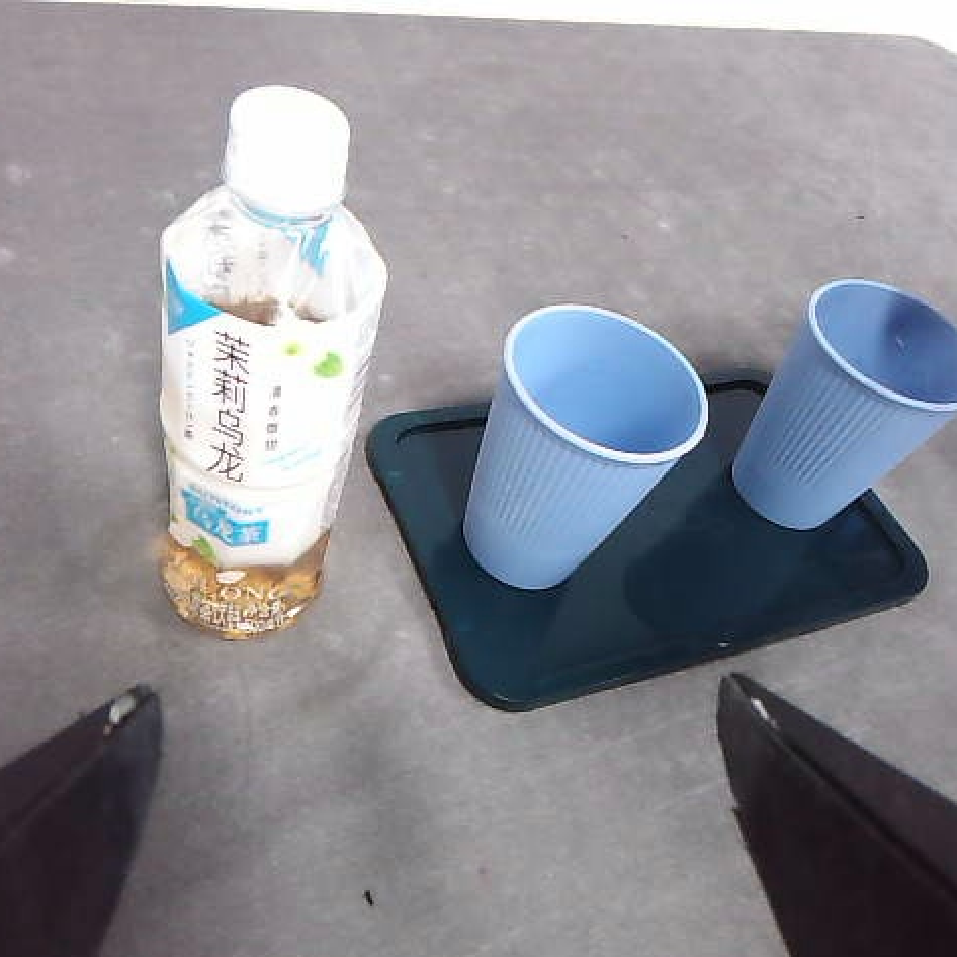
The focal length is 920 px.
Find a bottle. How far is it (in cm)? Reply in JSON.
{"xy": [272, 272], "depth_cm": 24.0}
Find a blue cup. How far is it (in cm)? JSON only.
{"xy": [599, 405], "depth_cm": 39.8}
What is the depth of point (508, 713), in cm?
37.5
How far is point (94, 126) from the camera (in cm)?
54.4
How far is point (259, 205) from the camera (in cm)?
23.1
